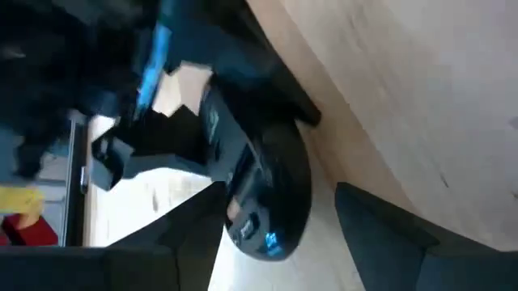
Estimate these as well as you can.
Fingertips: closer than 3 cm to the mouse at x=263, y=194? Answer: Yes
